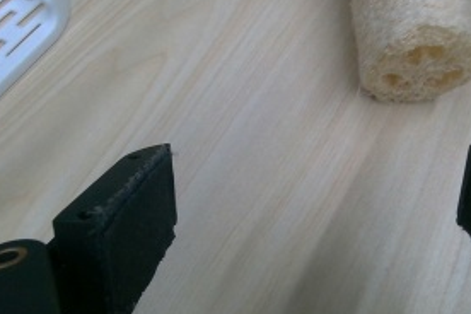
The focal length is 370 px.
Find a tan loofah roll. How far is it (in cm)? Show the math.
Position in the image: (417, 33)
Edge pixels: (353, 22), (470, 10)
Apparent size = √((470 − 353)² + (22 − 10)²) = 118 px
Real size ≈ 4.4 cm
Depth = focal length × real size ÷ apparent size = 370 × 4.4 ÷ 118 = 13.8 cm
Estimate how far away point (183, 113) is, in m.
0.162
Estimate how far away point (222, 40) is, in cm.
18.0
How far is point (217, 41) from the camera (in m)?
0.179
